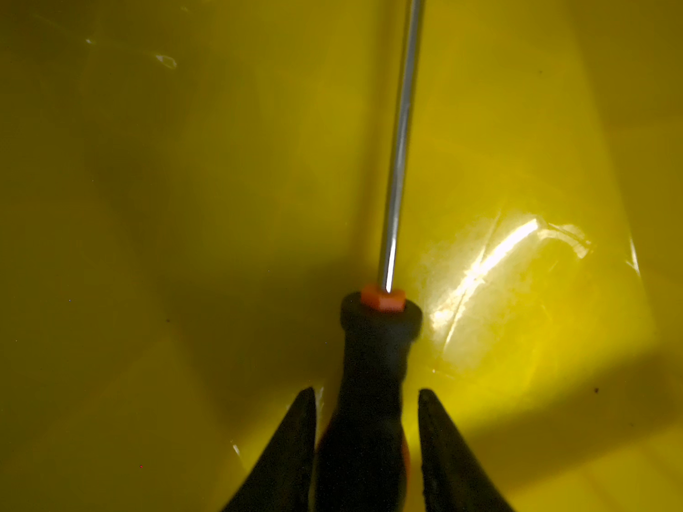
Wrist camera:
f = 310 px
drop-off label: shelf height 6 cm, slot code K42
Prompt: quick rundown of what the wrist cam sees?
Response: A screwdriver with a black handle, an orange-red collar and a shiny metal shaft lies on a glossy yellow surface. Two dark gripper fingers come in from the bottom edge, one on each side of the handle. There's a bright reflection on the yellow to the right of the tool.

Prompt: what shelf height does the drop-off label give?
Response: The label gives a shelf height of 6 cm.

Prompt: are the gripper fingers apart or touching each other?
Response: Apart

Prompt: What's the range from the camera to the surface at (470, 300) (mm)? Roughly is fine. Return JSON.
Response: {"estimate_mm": 108}

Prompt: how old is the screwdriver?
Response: The photo doesn't show its age, so I can't tell.

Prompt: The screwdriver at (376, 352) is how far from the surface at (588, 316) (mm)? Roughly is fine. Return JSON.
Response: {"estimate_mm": 82}

